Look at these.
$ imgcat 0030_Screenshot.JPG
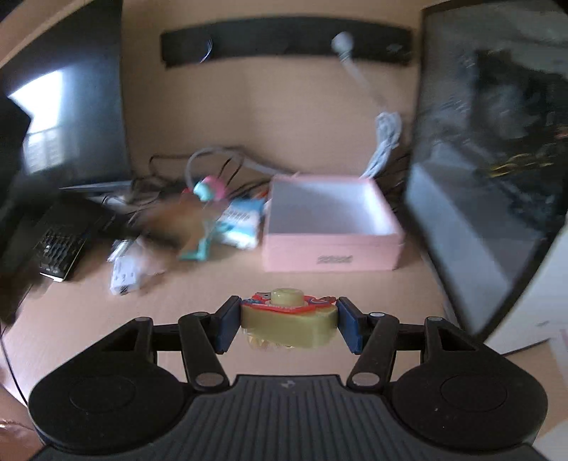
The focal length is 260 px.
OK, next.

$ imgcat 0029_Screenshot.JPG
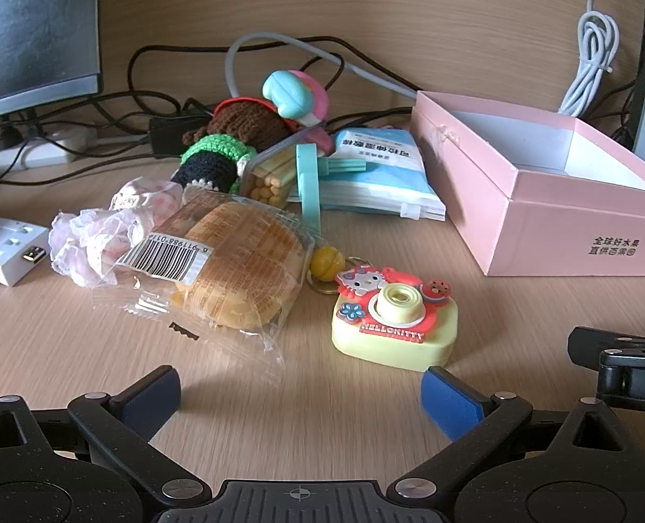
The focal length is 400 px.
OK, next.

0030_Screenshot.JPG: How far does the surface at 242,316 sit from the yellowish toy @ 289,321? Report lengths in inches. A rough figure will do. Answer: 1
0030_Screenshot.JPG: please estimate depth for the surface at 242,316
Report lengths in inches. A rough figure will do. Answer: 5
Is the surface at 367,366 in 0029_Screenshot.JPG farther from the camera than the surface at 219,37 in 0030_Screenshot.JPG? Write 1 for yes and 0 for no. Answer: 0
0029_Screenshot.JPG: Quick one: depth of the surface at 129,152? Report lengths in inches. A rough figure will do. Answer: 16
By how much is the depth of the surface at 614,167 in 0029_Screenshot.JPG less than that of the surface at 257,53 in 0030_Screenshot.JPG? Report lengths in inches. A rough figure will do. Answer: 4
